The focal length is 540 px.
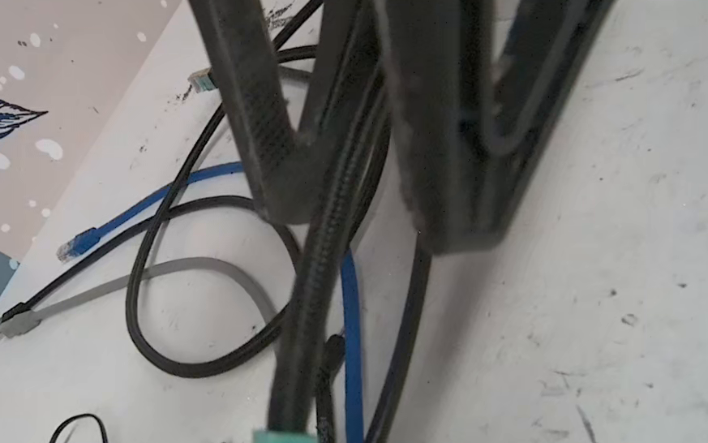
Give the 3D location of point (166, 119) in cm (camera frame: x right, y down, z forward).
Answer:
(-16.0, -8.0, 45.1)

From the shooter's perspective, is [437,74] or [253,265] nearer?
[437,74]

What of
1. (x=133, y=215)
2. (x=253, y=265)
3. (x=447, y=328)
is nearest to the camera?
(x=447, y=328)

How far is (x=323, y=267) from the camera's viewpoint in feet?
0.265

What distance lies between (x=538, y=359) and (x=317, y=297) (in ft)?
0.392

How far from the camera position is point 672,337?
16.3 centimetres

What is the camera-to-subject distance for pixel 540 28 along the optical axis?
0.260 feet

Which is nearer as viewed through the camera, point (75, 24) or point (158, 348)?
point (158, 348)

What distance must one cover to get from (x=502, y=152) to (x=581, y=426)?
0.115 metres

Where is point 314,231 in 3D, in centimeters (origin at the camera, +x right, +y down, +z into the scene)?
(-0.7, 0.2, 8.3)

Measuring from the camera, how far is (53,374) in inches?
13.11

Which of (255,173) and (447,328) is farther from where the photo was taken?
(447,328)

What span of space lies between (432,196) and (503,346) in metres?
0.128

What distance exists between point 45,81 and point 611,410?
578mm

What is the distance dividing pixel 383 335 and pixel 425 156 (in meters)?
0.151

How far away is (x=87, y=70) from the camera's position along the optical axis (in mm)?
572

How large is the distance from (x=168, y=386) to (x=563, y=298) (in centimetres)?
18.5

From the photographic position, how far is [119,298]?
0.337 meters

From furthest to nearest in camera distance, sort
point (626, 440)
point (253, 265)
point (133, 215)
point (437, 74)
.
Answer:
point (133, 215)
point (253, 265)
point (626, 440)
point (437, 74)

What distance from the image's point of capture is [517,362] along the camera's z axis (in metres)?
0.180

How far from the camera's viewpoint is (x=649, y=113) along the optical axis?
20.8 cm

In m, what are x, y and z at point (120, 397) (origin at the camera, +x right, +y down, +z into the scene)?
(-0.130, 0.091, 0.280)

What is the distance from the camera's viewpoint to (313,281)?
0.261 ft
